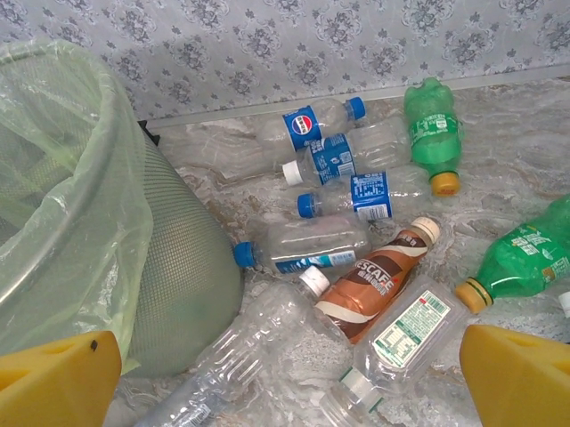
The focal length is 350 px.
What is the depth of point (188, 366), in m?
0.397
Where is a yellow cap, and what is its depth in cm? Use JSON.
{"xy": [474, 295], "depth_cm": 33.1}
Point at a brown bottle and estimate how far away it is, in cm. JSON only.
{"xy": [354, 302], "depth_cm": 34.0}
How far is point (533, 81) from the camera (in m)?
0.476
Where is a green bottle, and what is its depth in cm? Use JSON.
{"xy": [523, 261], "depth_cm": 32.0}
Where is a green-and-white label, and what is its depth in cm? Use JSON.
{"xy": [404, 337], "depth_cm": 31.3}
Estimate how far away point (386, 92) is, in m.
0.541
